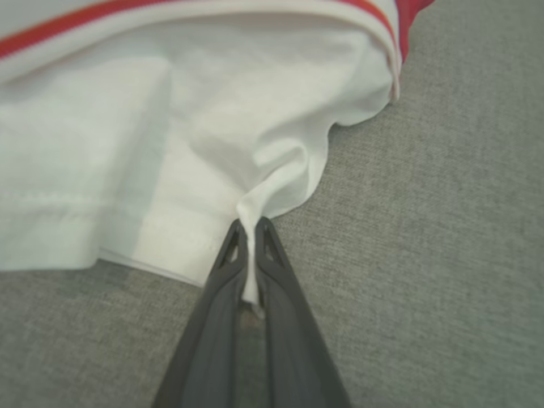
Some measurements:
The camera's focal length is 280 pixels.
camera to pixel column 187, row 152 distance pls
In millimetres, please. Format: JSON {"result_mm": 90}
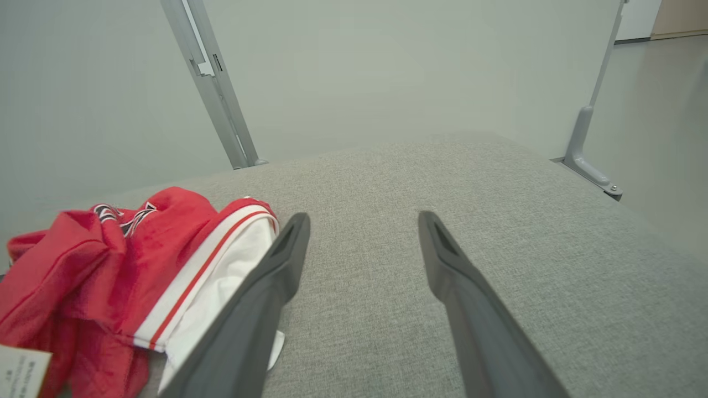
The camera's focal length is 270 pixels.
camera to pixel column 454, row 57 distance pls
In millimetres, please. Format: JSON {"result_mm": 652}
